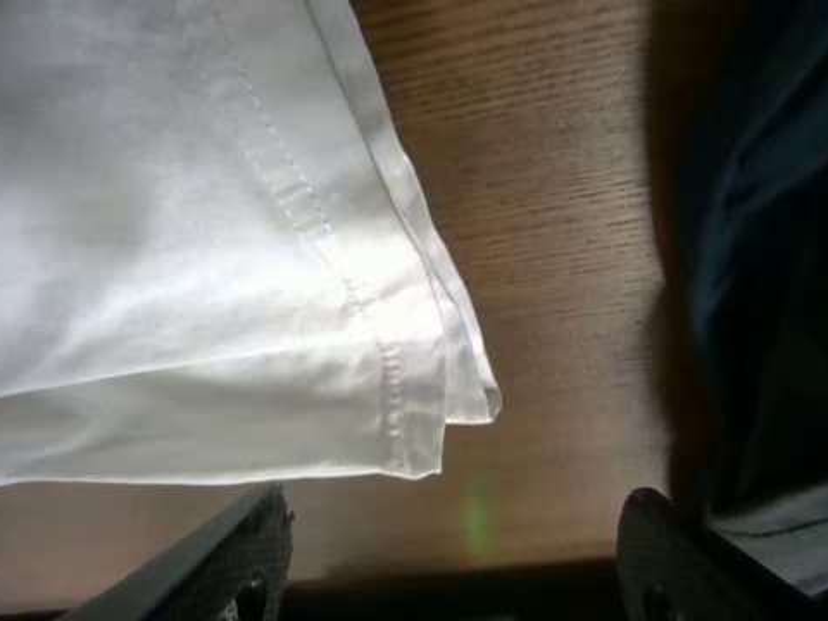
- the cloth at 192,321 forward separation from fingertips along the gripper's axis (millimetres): 67
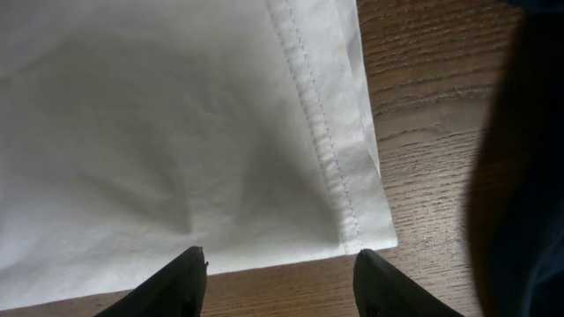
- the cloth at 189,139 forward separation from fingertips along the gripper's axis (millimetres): 37
